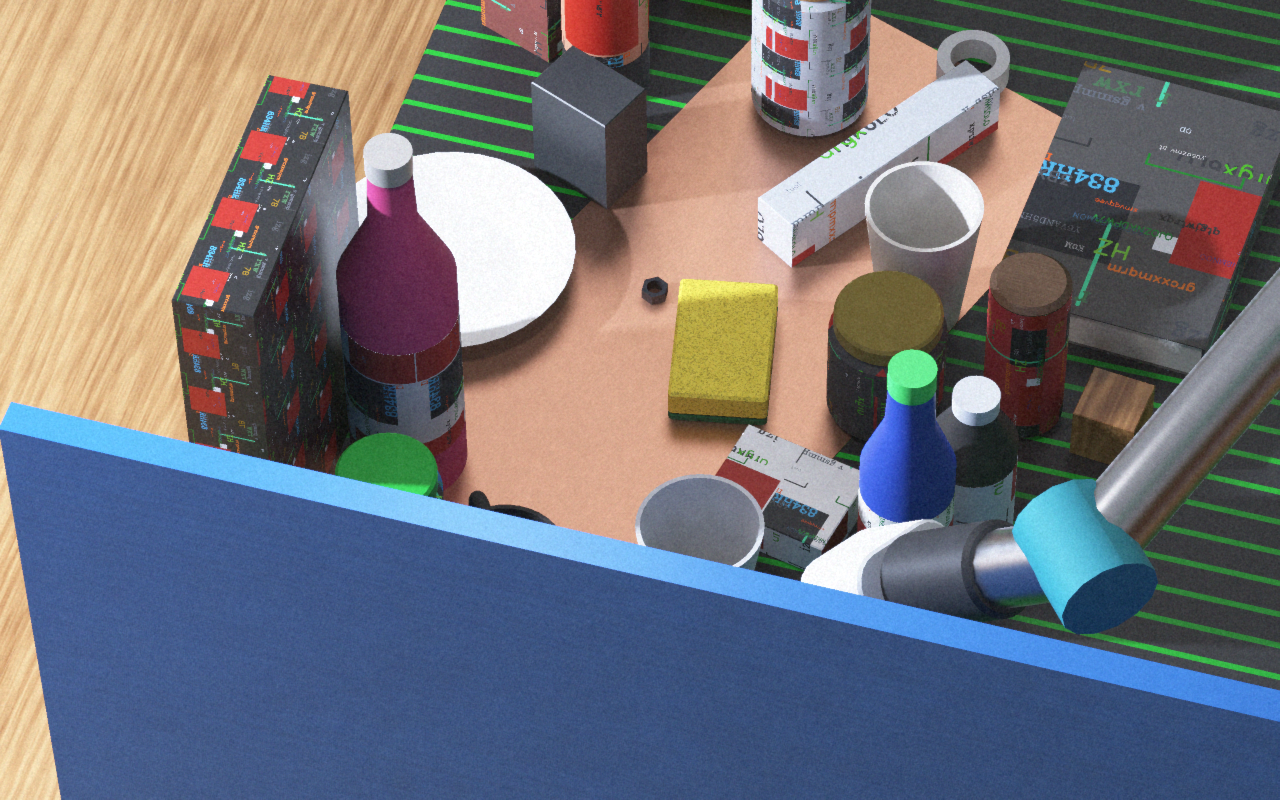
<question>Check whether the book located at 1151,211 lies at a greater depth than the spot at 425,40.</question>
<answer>nope</answer>
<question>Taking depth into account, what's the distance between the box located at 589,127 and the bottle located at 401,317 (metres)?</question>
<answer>Going straight from the box located at 589,127 to the bottle located at 401,317 covers 0.30 m.</answer>
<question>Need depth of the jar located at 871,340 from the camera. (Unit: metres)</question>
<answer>From the viewpoint of this photo, the jar located at 871,340 is 3.43 m away.</answer>
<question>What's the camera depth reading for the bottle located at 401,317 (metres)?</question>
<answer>The scene depth at the bottle located at 401,317 is 3.33 m.</answer>
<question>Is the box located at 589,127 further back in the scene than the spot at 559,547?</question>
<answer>yep</answer>
